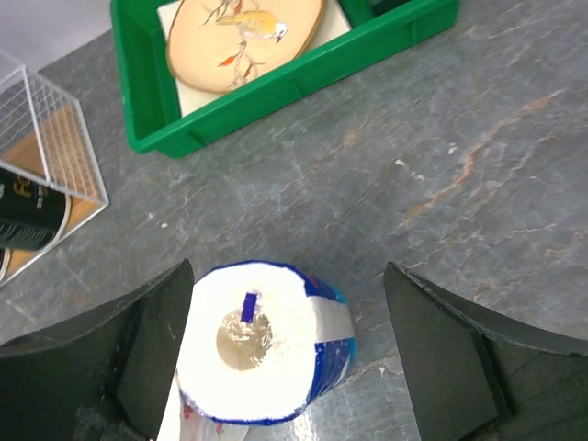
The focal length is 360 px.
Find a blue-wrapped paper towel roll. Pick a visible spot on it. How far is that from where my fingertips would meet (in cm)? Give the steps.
Where the fingertips would meet: pixel (287, 271), depth ≈ 14.9 cm
Blue-wrapped paper towel roll: pixel (268, 344), depth ≈ 22.3 cm
Ahead = object depth - fingertip depth = 22.3 - 14.9 = 7.4 cm
Right of the fingertips ≈ -1.3 cm
Down from the fingertips ≈ 5.6 cm
Distance = √(ahead² + right² + down²) = √(7.4² + (-1.3)² + 5.6²) = 9.4 cm
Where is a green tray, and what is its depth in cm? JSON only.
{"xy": [297, 80], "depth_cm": 35.7}
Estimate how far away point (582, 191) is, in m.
0.284
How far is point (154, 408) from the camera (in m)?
0.108
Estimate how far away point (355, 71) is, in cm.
37.6
